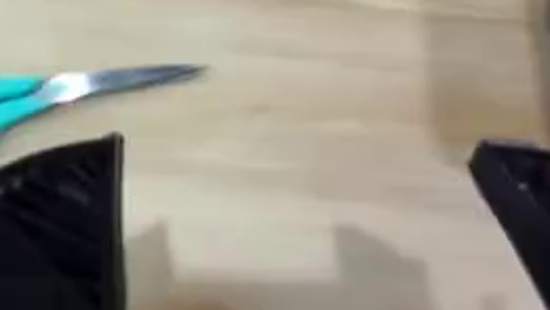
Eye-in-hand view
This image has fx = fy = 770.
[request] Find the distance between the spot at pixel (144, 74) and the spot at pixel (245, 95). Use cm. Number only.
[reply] 6.8
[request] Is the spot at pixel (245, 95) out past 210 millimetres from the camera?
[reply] Yes.
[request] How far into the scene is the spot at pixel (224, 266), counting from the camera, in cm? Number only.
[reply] 48.1
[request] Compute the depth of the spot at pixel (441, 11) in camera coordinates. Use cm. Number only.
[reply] 54.2
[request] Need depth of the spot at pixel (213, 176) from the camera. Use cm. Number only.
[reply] 49.4
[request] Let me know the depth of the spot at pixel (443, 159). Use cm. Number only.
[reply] 51.7
